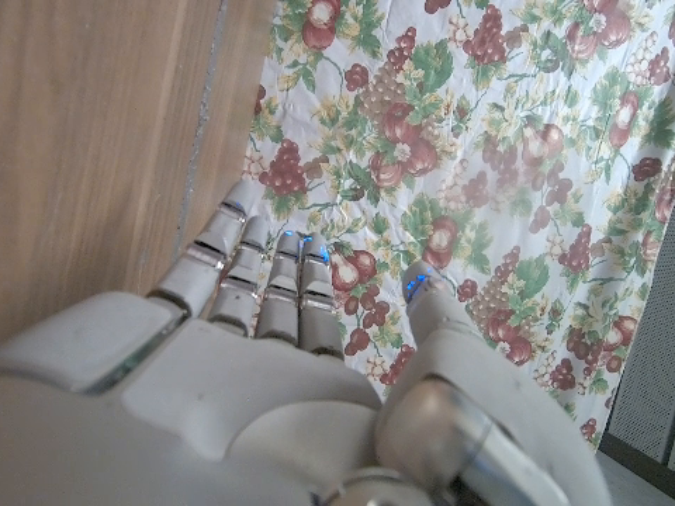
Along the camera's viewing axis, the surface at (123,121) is 16.2 cm out.
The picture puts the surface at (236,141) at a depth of 44.7 cm.
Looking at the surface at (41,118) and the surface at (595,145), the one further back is the surface at (595,145).
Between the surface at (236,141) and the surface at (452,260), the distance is 43.1 cm.
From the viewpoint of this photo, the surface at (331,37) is 54.9 cm away.
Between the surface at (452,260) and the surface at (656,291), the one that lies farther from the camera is the surface at (656,291).
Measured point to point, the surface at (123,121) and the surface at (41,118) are 5.5 cm apart.
